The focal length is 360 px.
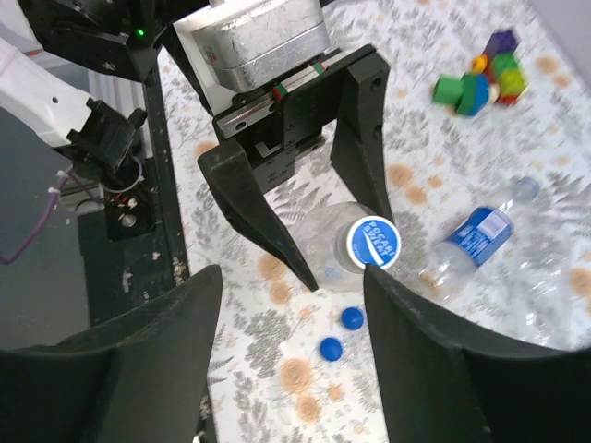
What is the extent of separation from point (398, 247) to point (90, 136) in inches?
15.56

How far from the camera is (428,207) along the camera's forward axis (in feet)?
1.764

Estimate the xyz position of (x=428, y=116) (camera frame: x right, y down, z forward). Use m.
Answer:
(0.219, -0.179, 0.595)

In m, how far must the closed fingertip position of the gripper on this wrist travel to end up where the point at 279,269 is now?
0.362

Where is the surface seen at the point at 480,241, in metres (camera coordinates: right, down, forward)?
(0.233, 0.020, 0.456)

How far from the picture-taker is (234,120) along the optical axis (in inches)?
7.20

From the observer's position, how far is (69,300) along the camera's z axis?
497 millimetres

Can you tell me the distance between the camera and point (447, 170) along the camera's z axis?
0.559m

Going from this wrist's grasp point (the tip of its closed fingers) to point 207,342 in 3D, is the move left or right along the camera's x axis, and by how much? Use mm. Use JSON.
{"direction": "left", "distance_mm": 29}

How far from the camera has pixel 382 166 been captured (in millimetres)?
230

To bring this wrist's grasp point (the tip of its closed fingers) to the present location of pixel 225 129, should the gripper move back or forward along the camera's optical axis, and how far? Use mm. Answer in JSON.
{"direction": "forward", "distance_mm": 33}

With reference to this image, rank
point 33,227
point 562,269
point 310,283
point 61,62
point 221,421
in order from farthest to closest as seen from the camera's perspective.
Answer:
point 61,62
point 33,227
point 562,269
point 221,421
point 310,283

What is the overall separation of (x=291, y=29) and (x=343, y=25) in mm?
629

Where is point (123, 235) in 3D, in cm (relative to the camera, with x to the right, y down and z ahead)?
(-25.2, 1.5, 52.7)

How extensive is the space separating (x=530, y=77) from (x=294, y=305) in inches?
22.14

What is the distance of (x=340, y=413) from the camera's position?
0.443 m

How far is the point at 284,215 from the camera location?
53.6 cm

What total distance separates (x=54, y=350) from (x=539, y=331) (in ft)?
1.835

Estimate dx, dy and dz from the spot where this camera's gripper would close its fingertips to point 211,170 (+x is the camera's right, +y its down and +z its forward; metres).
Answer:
(-0.038, -0.045, 0.019)

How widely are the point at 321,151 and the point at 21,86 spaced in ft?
1.256

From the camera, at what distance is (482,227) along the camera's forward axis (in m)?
0.463

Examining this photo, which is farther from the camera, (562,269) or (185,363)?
(562,269)

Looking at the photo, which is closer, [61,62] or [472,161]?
[472,161]

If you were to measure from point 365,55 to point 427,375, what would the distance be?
163 mm

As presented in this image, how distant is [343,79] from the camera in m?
0.196

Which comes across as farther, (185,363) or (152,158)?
(152,158)

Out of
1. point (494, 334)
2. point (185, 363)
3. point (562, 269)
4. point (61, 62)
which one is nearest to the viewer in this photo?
point (494, 334)
